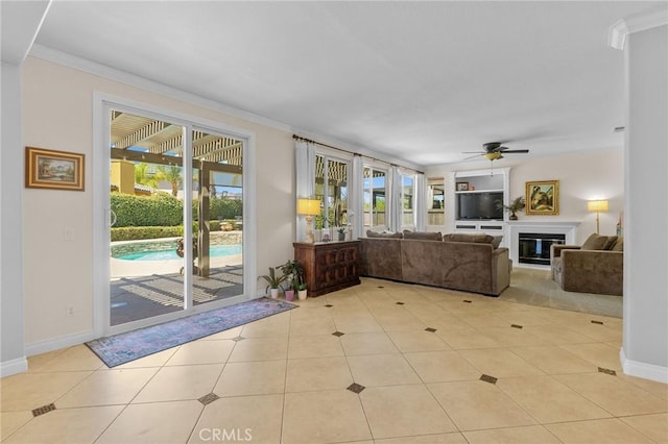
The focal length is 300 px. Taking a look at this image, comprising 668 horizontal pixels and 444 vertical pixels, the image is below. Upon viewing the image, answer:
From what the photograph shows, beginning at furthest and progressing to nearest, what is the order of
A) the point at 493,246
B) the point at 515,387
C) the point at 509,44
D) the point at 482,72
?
the point at 493,246, the point at 482,72, the point at 509,44, the point at 515,387

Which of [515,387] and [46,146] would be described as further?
[46,146]

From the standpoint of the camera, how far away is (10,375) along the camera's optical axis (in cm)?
239

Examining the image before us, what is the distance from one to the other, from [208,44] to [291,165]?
2.65m

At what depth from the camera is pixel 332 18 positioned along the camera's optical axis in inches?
93.3

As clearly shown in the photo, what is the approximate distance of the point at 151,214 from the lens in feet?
12.1

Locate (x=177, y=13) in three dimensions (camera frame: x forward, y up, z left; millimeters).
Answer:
(2287, 1603, 1195)

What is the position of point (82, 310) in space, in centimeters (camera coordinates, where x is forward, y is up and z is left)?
(304, -90, 256)

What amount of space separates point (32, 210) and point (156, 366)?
1.85 meters

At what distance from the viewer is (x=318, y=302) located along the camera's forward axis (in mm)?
4492

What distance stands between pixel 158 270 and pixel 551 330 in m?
5.10

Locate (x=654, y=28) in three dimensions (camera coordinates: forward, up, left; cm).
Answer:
(237, 153, -254)

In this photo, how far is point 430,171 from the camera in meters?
9.27

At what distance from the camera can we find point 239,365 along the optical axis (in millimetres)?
2594

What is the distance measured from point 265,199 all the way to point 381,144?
3063 millimetres

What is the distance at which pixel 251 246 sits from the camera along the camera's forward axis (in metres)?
4.60

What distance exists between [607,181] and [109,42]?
9335 millimetres

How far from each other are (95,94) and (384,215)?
6.13 metres

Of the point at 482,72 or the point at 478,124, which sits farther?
the point at 478,124

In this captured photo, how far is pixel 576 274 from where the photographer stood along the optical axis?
497cm

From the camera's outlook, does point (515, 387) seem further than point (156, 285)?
No

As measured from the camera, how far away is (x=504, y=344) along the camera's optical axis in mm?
3018

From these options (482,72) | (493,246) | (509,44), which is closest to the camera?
(509,44)
